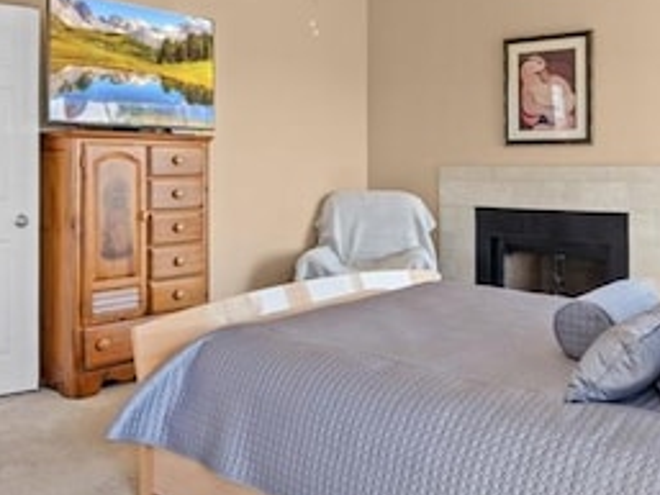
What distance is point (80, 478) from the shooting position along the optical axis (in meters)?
3.04

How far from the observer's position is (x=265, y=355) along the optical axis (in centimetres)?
237

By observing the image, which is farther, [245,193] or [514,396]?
[245,193]

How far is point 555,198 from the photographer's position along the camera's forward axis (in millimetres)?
5460

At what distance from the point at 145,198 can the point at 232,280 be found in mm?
1341

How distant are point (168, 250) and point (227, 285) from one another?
1056 mm

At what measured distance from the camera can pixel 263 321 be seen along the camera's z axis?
2726mm

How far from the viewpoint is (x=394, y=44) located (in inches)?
243

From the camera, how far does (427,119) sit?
19.9 ft

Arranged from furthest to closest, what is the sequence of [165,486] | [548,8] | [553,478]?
[548,8] → [165,486] → [553,478]

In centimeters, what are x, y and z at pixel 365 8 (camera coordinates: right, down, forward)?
(27, -188, 627)

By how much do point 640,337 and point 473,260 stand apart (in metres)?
3.94

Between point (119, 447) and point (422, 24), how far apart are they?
392 cm

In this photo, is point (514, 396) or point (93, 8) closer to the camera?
point (514, 396)

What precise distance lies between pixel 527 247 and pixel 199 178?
238cm

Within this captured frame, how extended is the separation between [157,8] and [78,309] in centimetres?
189

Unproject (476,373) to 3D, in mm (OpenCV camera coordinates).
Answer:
(364, 309, 2185)

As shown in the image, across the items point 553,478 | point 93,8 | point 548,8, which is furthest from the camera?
point 548,8

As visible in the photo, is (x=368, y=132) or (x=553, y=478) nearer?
(x=553, y=478)

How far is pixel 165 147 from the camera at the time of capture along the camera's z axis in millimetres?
4400

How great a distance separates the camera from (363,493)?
6.79 ft

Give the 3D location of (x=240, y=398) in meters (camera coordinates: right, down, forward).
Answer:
(-0.26, 0.42, 2.35)

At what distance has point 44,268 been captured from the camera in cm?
422
